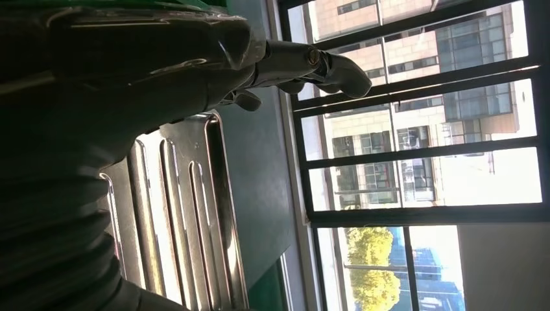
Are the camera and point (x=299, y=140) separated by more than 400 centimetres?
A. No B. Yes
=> A.
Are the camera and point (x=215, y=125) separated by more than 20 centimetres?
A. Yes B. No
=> A.
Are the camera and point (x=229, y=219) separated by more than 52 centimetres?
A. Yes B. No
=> B.
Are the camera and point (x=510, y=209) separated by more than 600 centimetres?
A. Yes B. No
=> B.
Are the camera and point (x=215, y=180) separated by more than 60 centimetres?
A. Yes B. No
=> B.
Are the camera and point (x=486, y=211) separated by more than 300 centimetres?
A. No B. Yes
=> A.
